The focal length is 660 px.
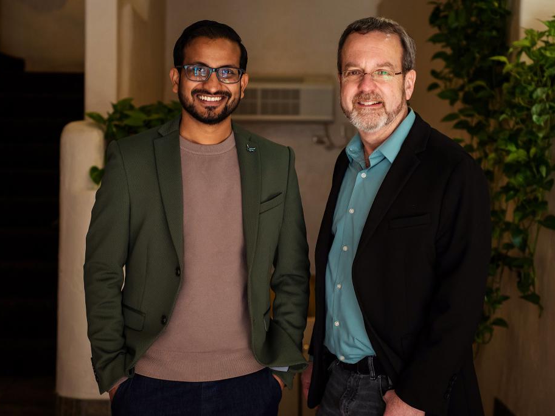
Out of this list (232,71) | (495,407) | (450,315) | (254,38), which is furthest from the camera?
(254,38)

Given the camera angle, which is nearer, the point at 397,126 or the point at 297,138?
the point at 397,126

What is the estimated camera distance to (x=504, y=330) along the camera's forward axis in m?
3.18

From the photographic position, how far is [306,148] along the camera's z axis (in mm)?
5974

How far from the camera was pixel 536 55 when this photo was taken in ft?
8.68

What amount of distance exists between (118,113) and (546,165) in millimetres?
2025

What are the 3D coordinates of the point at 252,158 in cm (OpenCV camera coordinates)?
(-7, -14, 187)

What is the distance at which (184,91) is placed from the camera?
5.92 feet

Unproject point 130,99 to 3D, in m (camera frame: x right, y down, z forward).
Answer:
(-0.75, -0.56, 3.41)

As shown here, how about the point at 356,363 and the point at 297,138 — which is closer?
the point at 356,363

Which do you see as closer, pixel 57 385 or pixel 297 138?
pixel 57 385

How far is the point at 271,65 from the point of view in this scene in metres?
5.93

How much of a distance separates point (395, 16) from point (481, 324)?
3.43m

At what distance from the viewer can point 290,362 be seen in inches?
73.3

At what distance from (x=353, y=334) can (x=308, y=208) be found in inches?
171

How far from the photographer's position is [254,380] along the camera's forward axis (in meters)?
1.84

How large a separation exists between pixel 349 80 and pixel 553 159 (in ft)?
4.16

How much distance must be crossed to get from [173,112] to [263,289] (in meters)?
1.80

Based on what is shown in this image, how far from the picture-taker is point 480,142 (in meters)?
3.21

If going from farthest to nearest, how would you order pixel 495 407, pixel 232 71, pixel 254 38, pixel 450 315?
pixel 254 38
pixel 495 407
pixel 232 71
pixel 450 315

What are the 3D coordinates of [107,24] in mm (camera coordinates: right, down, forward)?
(-922, -998, 3610)

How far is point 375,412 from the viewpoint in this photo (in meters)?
1.66

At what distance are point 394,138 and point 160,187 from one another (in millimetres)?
632
